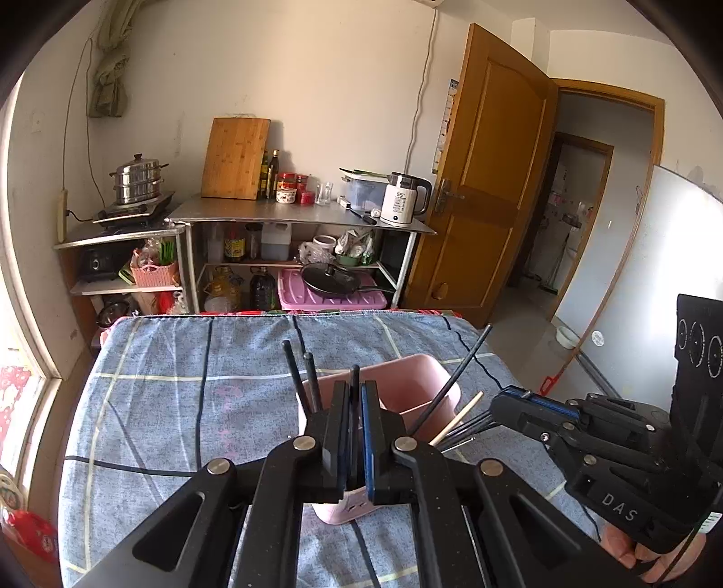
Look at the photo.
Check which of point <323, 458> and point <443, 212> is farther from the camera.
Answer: point <443, 212>
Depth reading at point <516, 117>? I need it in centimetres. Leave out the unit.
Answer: 107.3
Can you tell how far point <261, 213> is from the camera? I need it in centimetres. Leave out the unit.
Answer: 106.4
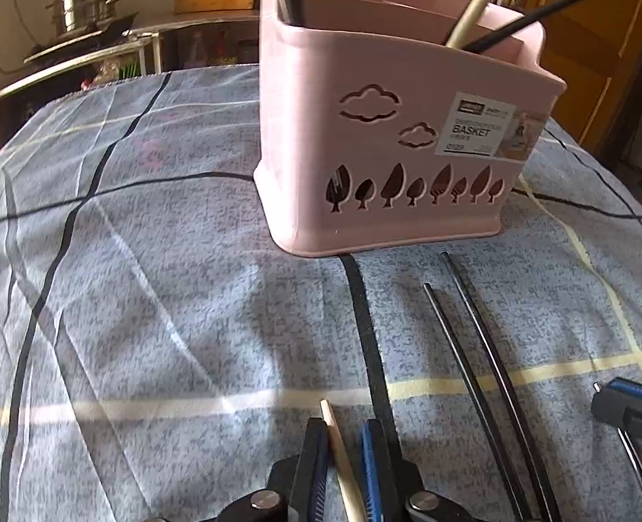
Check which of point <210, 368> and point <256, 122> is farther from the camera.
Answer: point <256, 122>
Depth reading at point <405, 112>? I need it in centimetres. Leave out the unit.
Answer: 14.3
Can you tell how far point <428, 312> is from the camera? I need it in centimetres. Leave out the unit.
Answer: 16.1
